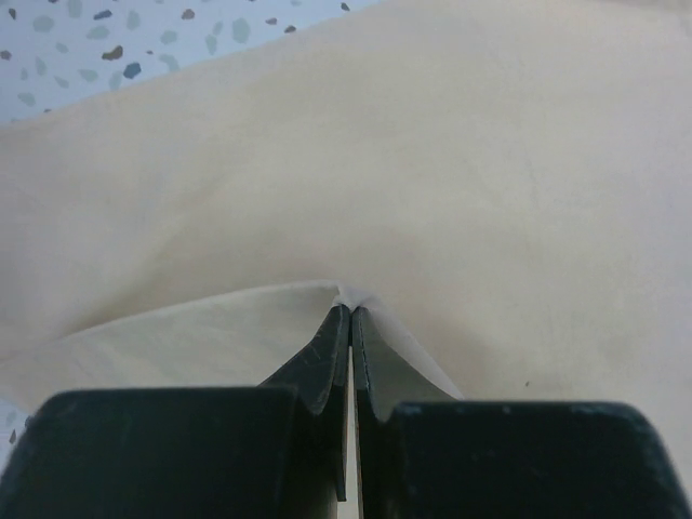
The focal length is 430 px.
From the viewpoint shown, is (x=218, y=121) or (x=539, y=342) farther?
(x=218, y=121)

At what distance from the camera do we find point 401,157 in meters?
0.313

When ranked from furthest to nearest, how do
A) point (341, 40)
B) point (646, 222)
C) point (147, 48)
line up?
point (147, 48)
point (341, 40)
point (646, 222)

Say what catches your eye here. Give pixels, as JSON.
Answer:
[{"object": "wrap sheet", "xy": [348, 294]}]

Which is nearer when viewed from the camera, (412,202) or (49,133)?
(412,202)

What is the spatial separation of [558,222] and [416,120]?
0.411 feet

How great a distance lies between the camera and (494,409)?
0.108 ft

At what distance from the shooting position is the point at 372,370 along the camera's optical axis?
0.293ft

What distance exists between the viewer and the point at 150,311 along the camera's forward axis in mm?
337

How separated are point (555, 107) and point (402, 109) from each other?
10.8 centimetres

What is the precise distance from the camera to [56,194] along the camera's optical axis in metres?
0.350

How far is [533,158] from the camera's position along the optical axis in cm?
30.2

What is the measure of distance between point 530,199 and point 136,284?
1.017ft

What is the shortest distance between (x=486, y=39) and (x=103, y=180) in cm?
31.7

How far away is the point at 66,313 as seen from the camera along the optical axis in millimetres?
349

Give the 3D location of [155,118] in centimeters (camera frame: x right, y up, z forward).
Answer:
(-15.9, 11.8, 33.7)

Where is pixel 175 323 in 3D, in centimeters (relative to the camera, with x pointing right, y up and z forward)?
(-14.0, -4.5, 33.0)

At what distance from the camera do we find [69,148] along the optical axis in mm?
348
